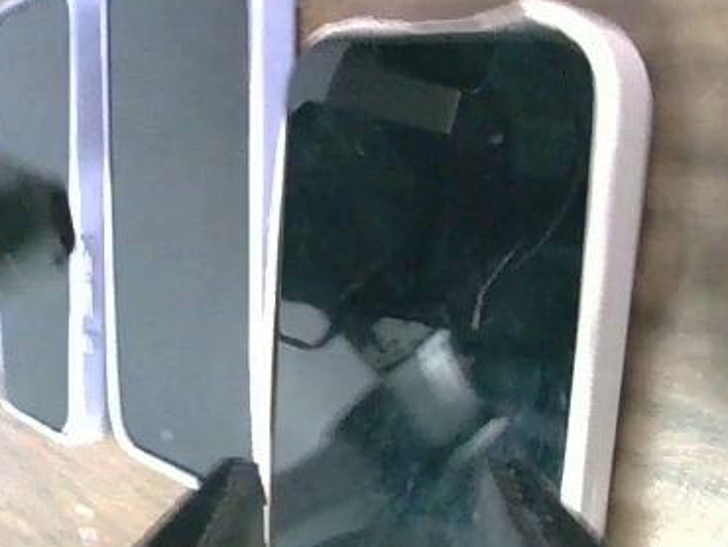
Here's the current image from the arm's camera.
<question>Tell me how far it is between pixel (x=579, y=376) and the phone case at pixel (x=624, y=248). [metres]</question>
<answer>0.020 metres.</answer>
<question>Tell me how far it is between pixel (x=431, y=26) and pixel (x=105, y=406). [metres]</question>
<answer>0.178 metres.</answer>
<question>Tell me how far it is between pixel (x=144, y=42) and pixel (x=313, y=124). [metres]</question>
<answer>0.075 metres.</answer>
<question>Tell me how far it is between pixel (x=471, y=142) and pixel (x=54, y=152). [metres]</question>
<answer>0.175 metres.</answer>
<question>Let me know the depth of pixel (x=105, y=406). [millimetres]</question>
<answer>254 millimetres.</answer>
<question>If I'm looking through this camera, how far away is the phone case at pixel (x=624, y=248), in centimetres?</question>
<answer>11.1 centimetres.</answer>
